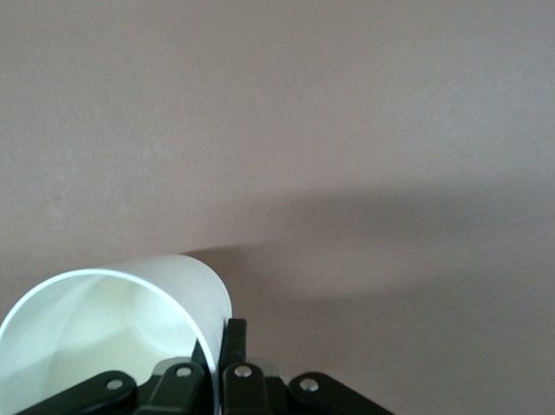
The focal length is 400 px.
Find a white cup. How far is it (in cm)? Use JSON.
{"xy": [112, 330], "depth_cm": 19.5}
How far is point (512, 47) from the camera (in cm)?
21.6
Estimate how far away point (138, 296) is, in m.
0.207
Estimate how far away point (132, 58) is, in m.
0.217
